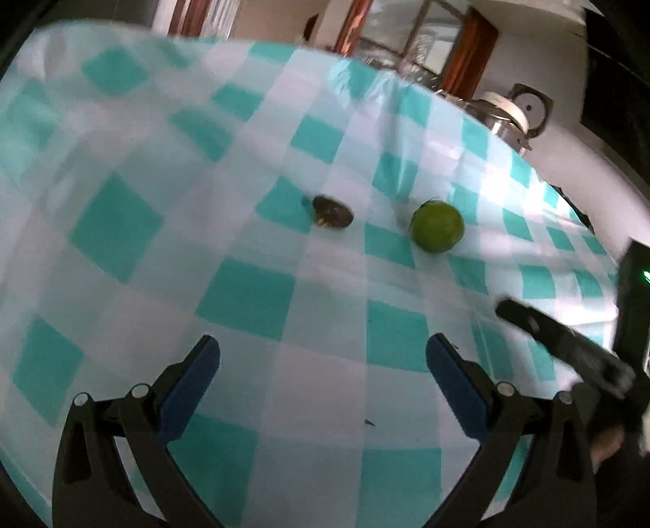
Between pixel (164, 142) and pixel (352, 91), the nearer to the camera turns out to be pixel (164, 142).
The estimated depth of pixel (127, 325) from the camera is 4.5 inches.
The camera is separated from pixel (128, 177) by 4.7 inches.
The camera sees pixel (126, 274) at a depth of 5.2 inches.
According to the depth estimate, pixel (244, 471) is 3.4 inches from the camera.
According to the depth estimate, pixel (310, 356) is 5.7 inches from the camera.
